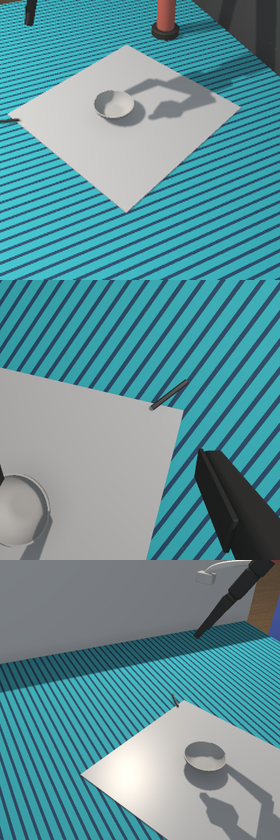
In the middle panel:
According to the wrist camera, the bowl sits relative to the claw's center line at 23.3 cm down.
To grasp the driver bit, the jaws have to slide right.
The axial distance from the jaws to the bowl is 18.3 cm.
